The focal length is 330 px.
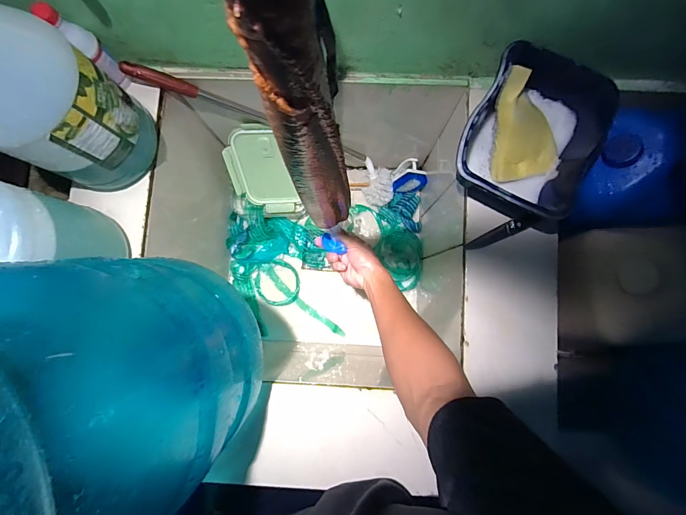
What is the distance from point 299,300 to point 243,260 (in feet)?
0.58

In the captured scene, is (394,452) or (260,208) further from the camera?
(260,208)

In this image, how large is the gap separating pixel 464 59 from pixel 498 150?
148mm

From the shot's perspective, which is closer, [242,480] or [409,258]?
[242,480]

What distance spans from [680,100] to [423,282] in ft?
1.80

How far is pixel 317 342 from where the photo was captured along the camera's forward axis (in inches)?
32.77

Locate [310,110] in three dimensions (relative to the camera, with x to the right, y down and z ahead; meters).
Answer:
(-0.018, -0.079, 0.178)

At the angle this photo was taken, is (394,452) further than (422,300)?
No

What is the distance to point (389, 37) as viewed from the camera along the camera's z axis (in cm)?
44.2

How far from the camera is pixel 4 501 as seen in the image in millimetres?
122

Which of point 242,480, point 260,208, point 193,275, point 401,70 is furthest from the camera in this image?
point 260,208

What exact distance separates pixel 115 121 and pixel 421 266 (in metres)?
0.65

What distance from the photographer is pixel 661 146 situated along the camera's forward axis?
16.74 inches

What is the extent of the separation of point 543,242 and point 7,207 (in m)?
0.67

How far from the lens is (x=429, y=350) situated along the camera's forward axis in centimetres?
41.4

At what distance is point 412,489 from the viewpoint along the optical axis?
459 mm

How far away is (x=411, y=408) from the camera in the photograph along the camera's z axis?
38.9cm

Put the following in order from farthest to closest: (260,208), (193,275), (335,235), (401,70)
(260,208)
(335,235)
(401,70)
(193,275)

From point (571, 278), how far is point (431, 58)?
1.298 ft

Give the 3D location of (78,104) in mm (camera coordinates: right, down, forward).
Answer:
(-290, -168, 363)

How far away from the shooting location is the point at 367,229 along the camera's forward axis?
85.5 centimetres

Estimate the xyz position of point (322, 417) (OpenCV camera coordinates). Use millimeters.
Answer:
(-30, 231, 477)

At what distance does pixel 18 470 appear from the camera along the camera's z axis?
13.0 centimetres
